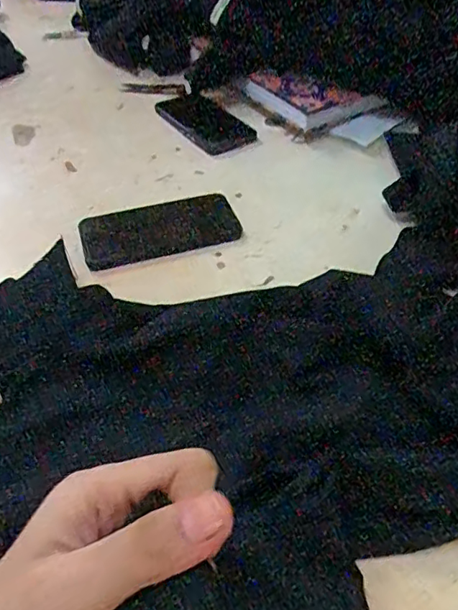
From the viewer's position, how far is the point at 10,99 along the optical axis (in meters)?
0.842

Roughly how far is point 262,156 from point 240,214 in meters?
0.139

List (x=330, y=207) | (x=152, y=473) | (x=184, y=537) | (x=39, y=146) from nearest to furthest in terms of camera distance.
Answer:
1. (x=184, y=537)
2. (x=152, y=473)
3. (x=330, y=207)
4. (x=39, y=146)

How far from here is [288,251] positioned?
22.06 inches

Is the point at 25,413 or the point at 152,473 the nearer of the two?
the point at 152,473

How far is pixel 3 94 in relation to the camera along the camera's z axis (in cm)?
83.9

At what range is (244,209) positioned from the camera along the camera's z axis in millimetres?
605

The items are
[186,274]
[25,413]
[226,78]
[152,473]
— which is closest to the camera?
[152,473]

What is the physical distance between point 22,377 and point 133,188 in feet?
1.025

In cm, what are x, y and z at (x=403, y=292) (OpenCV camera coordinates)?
(13.7, -1.0, 42.4)

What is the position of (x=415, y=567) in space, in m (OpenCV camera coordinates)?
(0.116, 0.163, 0.341)

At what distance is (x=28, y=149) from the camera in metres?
0.705

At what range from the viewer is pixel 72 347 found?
43.7 centimetres

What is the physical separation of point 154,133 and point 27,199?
0.193 meters

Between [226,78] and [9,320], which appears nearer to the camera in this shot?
[9,320]

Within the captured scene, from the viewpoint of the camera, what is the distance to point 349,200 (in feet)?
2.027

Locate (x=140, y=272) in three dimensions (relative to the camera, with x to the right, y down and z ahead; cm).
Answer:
(-8.8, -3.2, 53.6)

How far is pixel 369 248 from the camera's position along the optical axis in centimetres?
56.3

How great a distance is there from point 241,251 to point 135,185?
0.617 feet

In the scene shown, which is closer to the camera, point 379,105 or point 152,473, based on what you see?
point 152,473

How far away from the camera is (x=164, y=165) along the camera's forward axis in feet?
2.217

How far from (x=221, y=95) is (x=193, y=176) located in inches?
6.84

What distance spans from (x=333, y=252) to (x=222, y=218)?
126 mm
